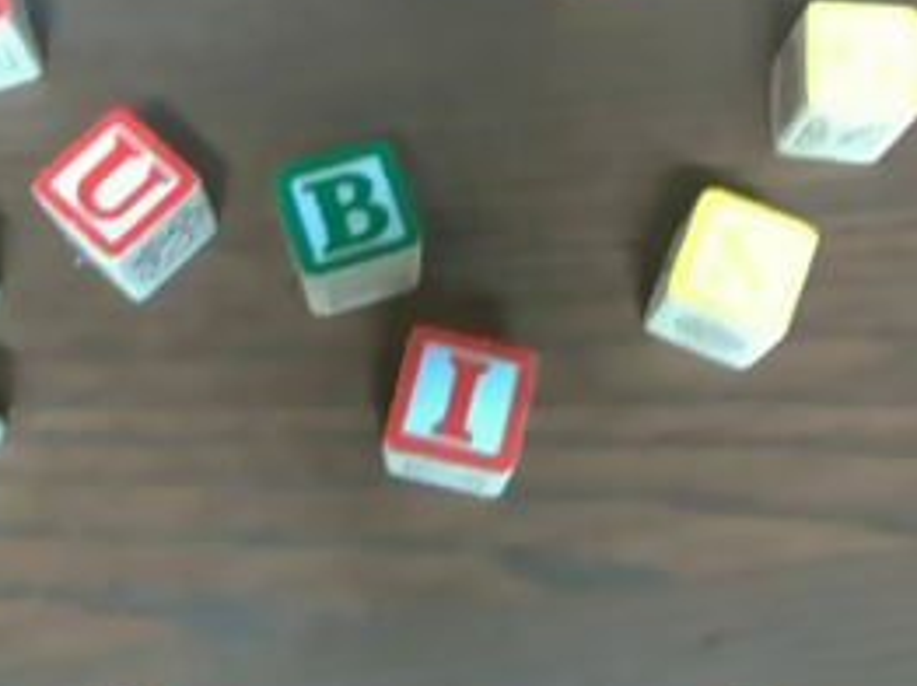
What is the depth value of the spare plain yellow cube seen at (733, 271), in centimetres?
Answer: 27.0 centimetres
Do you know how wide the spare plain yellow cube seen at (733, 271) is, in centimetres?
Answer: 3.2 centimetres
